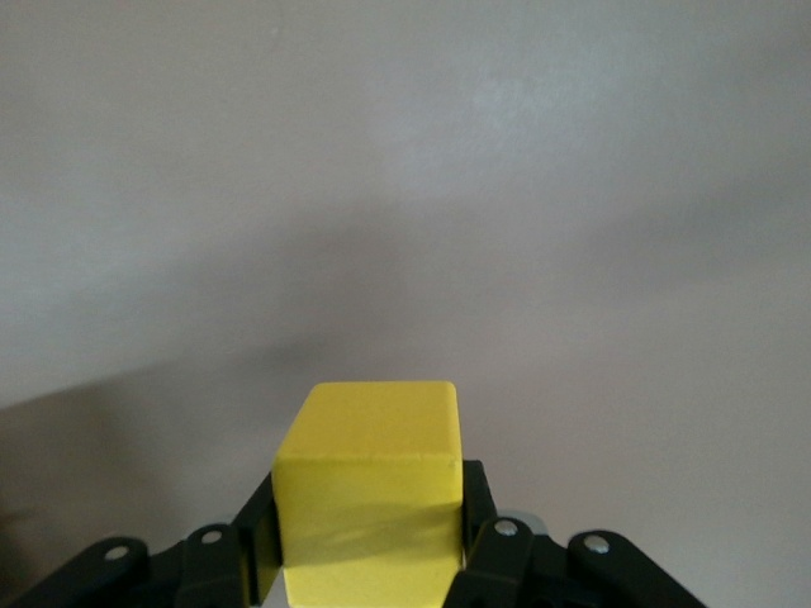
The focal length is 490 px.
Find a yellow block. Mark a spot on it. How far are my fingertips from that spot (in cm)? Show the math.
Where the fingertips would meet: pixel (376, 484), depth ≈ 16.4 cm
Yellow block: pixel (368, 468), depth ≈ 13.6 cm
Forward = object depth − fingertip depth = 13.6 − 16.4 = -2.8 cm
Right of the fingertips ≈ 0.0 cm
Down from the fingertips ≈ -1.5 cm
Total distance = √(forward² + right² + down²) = √((-2.8)² + 0.0² + (-1.5)²) = 3.2 cm
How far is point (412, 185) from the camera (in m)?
0.355
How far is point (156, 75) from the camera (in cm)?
33.7
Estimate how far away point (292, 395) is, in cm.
40.0
